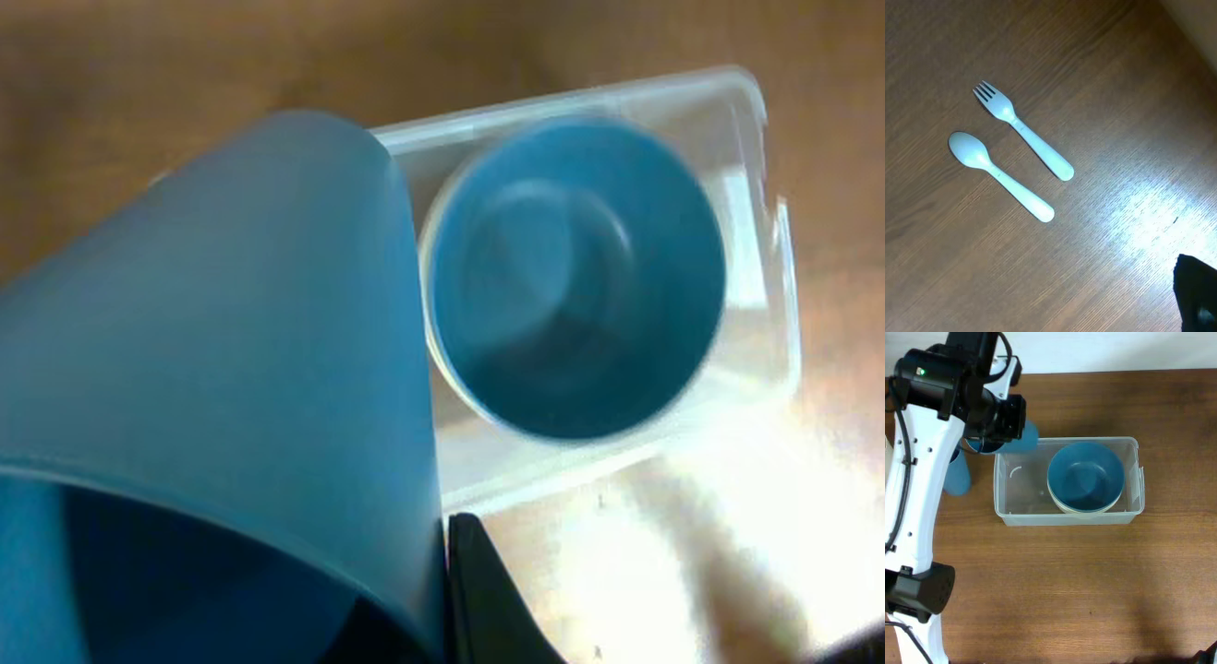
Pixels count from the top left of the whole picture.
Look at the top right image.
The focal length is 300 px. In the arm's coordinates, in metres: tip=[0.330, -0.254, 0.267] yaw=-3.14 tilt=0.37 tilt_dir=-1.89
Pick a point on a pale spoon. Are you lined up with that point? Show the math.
Pale spoon: at (999, 175)
Spot straight below the gripper: (987, 176)
Gap right in the picture: about 0.014 m
Gap up in the picture: about 0.002 m
Picture right, in the arm's axes = (cos(yaw), sin(yaw)) = (cos(-3.14), sin(-3.14)) = (-1.000, -0.002)
Picture up, in the arm's axes = (-sin(yaw), cos(yaw)) = (0.002, -1.000)
Move = gap right * picture right + gap up * picture up = 0.014 * (-1.000, -0.002) + 0.002 * (0.002, -1.000) = (-0.014, -0.002) m
Target = tip + move = (0.330, -0.254) + (-0.014, -0.002) = (0.316, -0.256) m
Distance to move = sqrt((-0.014)^2 + (-0.002)^2) = 0.014 m
Lined up (within 0.02 m)? 0.014 < 0.02, so yes
